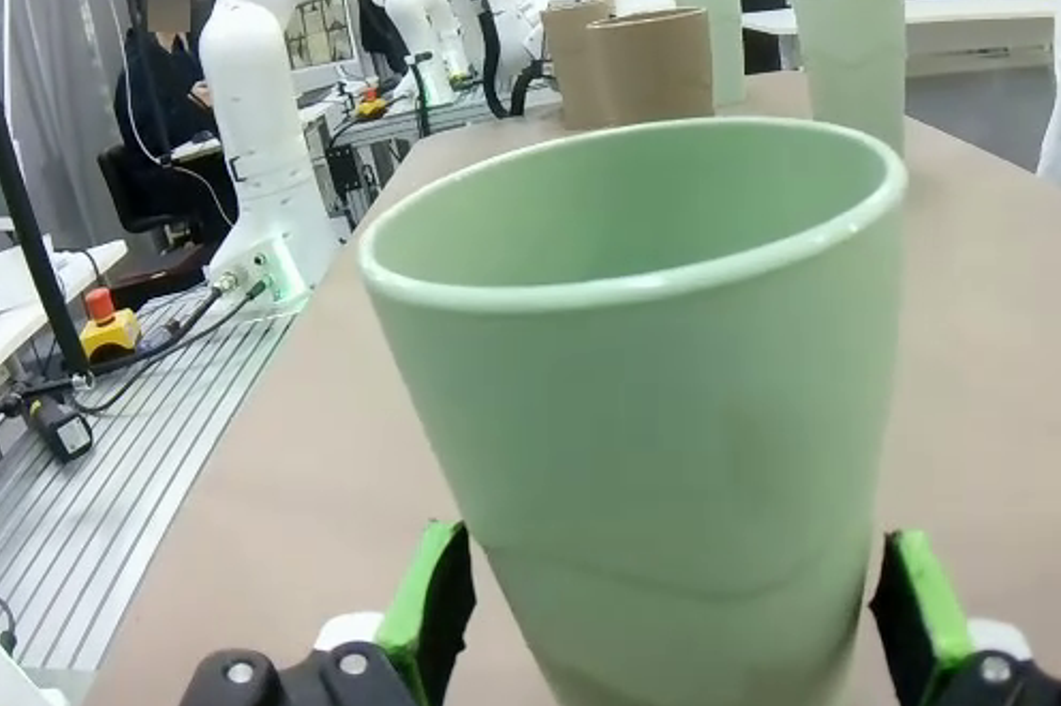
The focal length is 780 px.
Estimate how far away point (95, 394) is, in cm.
87.7
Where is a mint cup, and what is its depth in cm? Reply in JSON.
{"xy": [640, 321], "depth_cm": 7.6}
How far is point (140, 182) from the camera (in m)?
2.668
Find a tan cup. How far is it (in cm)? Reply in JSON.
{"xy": [651, 56], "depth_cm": 50.2}
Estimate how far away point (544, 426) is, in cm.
8.4
